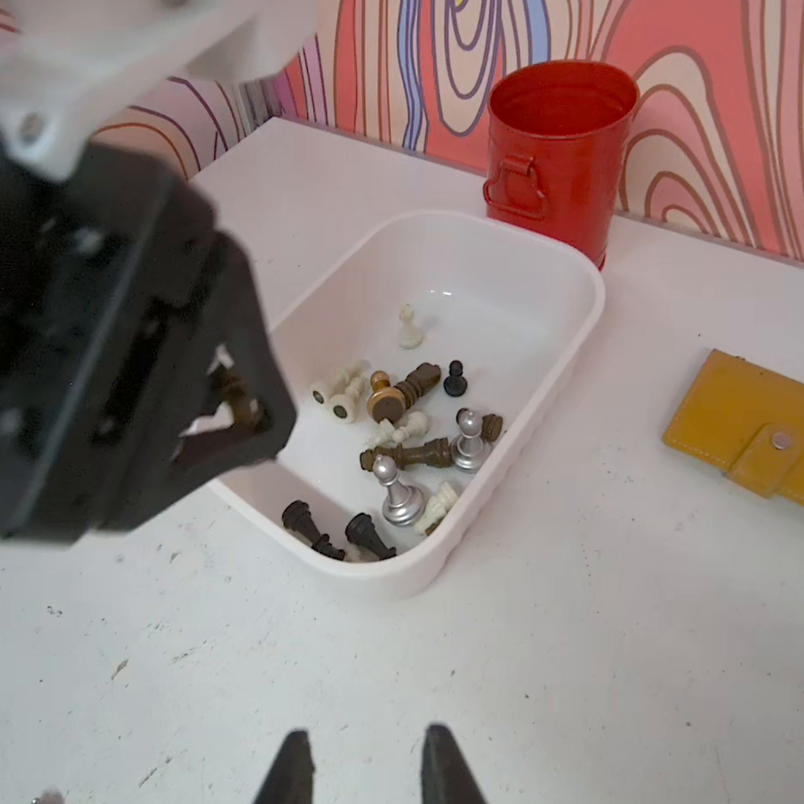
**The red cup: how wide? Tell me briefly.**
Just about 86 millimetres.

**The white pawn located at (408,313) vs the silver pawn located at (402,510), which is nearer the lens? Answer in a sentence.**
The closer one is the silver pawn.

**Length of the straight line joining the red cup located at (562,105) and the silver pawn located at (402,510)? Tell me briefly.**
Close to 298 millimetres.

